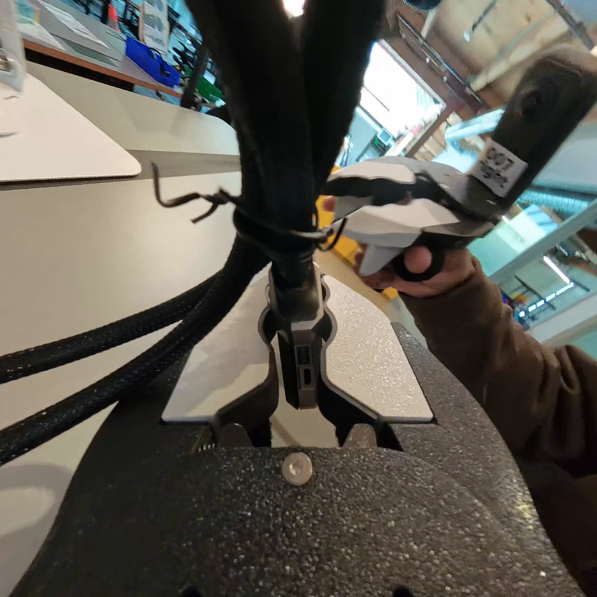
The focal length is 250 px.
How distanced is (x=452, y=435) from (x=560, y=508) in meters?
0.371

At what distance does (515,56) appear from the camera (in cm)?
311.4

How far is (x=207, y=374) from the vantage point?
7.4 cm

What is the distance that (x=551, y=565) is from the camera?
0.135 ft

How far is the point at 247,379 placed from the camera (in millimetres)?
72

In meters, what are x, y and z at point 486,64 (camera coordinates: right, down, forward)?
(3.068, -3.819, 4.088)

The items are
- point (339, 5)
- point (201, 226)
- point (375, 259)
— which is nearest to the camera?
point (339, 5)

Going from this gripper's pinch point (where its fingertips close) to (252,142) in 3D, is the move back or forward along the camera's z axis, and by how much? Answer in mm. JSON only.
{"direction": "back", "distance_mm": 101}

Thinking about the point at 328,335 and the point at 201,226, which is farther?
the point at 201,226

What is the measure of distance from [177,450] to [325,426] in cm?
16.8

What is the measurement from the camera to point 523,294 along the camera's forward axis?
149.35 inches

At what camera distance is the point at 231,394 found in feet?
0.224

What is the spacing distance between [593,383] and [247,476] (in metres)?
0.442

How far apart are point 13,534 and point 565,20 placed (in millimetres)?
4020

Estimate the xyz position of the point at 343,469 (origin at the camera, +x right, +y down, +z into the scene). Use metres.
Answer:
(0.009, 0.034, 0.050)

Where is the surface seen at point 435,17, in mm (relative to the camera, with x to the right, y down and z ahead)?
(2085, -4266, 3804)

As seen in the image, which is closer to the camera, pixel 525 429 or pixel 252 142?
pixel 252 142

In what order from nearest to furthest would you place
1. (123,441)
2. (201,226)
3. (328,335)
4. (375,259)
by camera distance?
(123,441)
(328,335)
(375,259)
(201,226)

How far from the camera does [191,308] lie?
2.73 inches

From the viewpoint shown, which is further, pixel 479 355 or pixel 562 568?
pixel 479 355

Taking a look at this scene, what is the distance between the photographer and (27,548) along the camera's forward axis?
87 mm

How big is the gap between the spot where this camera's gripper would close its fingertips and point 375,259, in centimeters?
7.4

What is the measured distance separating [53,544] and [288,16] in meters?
0.091

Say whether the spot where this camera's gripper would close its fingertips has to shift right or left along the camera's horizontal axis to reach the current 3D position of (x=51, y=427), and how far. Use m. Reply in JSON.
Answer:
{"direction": "left", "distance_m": 0.055}

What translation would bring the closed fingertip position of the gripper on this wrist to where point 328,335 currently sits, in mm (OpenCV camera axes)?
(13, 25, -44)

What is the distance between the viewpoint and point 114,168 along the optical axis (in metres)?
0.245

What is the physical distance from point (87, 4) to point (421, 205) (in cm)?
608.3
